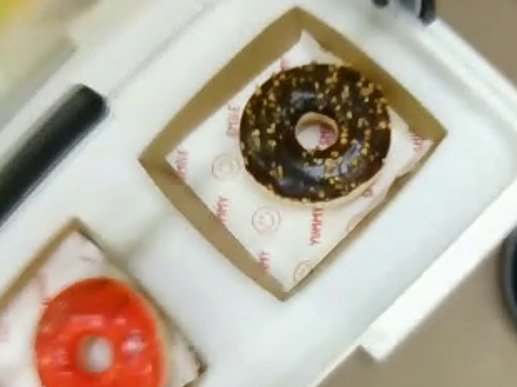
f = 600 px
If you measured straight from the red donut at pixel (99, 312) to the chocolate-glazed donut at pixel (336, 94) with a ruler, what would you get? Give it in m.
They're about 0.192 meters apart.

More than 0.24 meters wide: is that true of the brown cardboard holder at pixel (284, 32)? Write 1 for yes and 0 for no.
0

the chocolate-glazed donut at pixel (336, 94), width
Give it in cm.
roughly 8.9 centimeters

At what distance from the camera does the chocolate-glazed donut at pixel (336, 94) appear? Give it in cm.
It's 35.3 centimeters away.

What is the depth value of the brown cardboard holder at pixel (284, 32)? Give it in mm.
The camera is 375 millimeters from the brown cardboard holder at pixel (284, 32).

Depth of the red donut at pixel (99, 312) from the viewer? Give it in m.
That's 0.336 meters.

